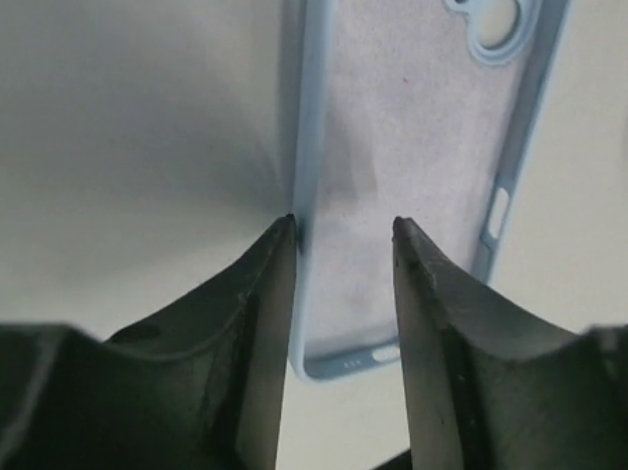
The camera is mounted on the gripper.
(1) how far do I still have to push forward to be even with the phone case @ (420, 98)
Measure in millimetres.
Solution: 36 millimetres
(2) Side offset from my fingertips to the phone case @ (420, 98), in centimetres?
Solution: right 2.3 centimetres
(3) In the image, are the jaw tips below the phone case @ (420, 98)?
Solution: yes
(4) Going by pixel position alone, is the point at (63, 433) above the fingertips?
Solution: no
